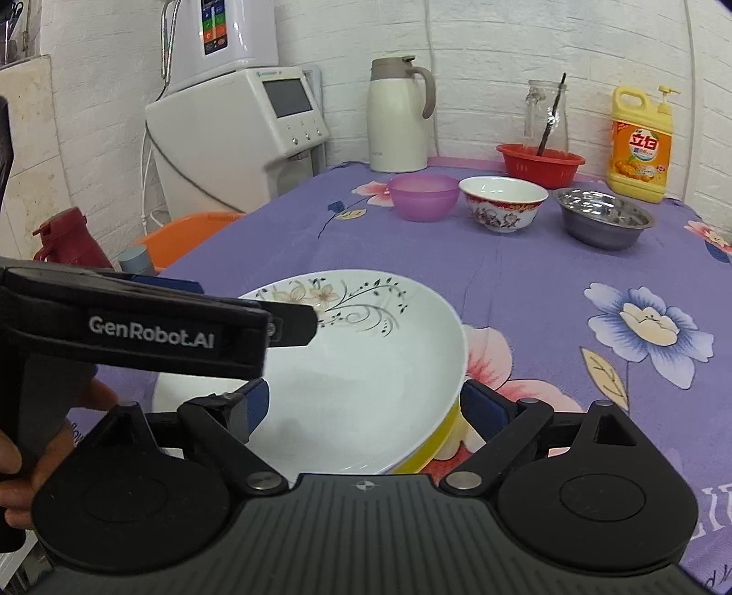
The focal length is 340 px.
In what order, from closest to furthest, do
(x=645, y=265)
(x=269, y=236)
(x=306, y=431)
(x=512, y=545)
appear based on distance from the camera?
(x=512, y=545) → (x=306, y=431) → (x=645, y=265) → (x=269, y=236)

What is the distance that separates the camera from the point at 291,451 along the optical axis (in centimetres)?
14.5

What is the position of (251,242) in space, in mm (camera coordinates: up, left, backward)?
(72, 150, -424)

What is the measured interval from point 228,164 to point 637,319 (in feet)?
2.638

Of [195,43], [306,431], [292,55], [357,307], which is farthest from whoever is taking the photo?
[292,55]

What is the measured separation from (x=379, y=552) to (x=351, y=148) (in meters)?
0.901

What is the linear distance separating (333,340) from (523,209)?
0.260 meters

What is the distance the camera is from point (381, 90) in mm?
610

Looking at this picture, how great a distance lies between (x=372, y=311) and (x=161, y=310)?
0.174 m

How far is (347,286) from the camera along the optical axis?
24.7cm

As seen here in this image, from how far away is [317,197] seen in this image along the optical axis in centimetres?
56.1

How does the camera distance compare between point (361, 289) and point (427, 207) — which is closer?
point (361, 289)

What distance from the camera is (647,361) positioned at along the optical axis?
19.0 cm

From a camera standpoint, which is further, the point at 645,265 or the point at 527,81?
the point at 527,81

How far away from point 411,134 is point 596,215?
41.5 cm

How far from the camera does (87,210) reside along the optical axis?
26.72 inches

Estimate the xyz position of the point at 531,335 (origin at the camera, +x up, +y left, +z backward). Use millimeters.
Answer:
(-28, -123, -234)

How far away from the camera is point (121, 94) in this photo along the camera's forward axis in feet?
2.174

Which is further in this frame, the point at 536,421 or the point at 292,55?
the point at 292,55

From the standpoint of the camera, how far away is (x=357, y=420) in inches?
6.22

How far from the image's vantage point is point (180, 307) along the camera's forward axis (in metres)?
0.068

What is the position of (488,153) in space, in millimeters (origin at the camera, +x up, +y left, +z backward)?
(339, -286, -716)

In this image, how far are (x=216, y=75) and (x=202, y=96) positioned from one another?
59mm
